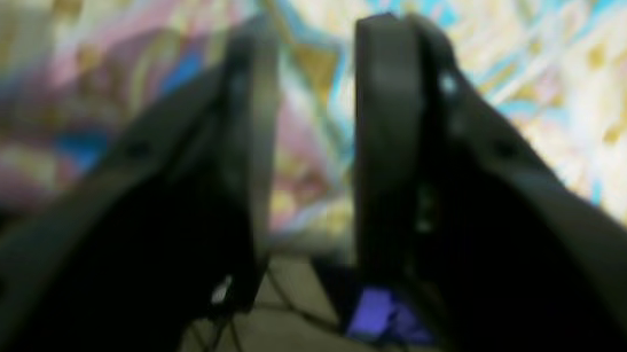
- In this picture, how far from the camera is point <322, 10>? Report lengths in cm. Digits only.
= 18
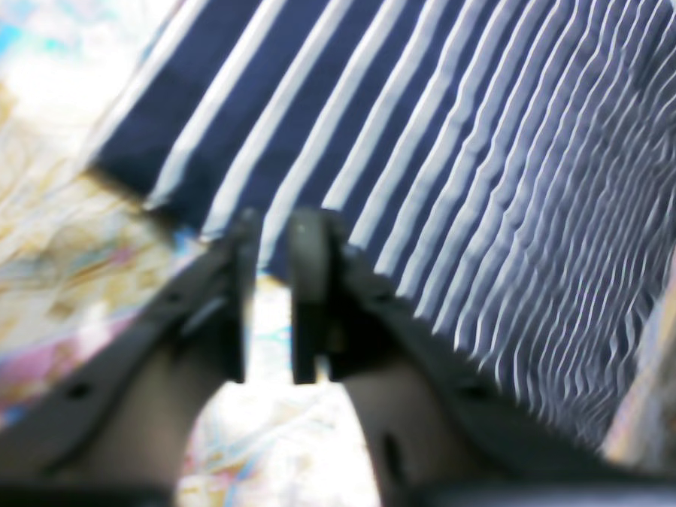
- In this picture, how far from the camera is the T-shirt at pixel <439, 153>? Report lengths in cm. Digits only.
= 26
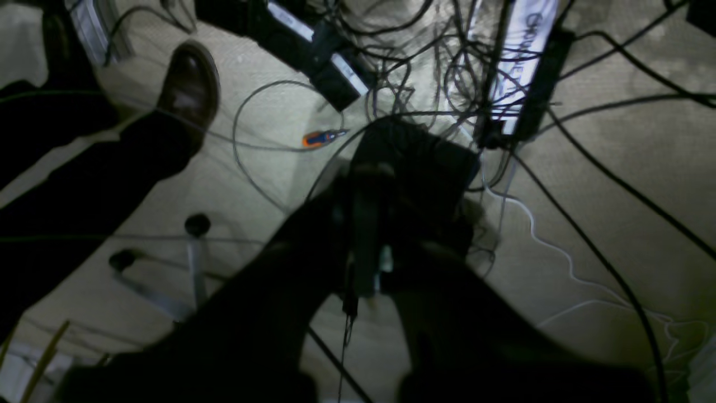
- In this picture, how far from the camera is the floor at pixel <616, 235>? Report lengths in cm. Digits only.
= 79
